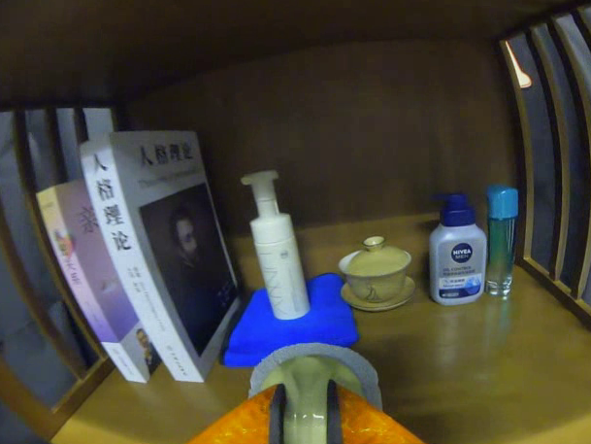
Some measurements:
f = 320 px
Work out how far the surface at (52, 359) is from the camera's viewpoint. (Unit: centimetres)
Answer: 55.7 centimetres.
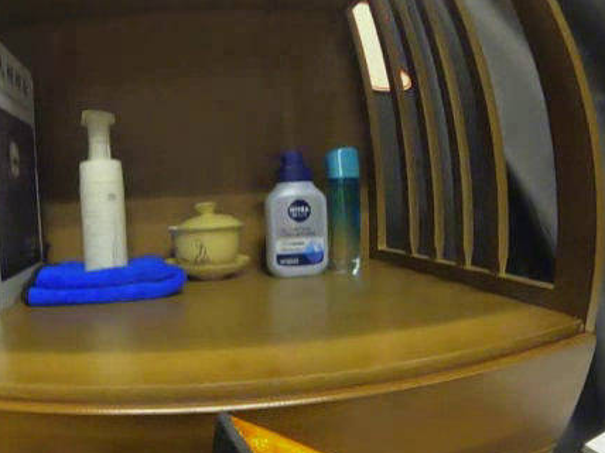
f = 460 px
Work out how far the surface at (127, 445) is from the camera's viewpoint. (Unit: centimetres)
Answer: 17.4 centimetres.
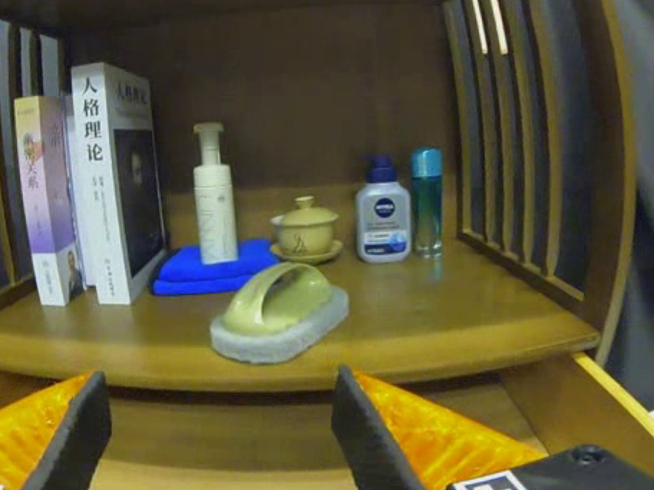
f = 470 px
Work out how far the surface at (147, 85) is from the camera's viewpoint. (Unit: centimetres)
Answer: 52.1 centimetres.
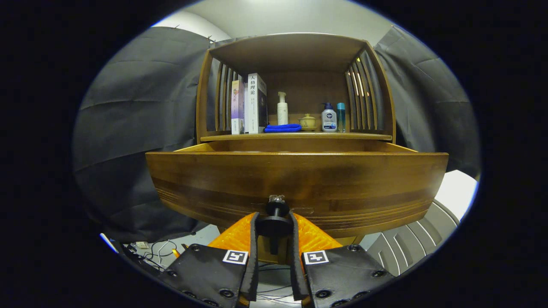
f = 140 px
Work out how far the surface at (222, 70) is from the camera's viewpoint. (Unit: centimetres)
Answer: 45.4 centimetres.
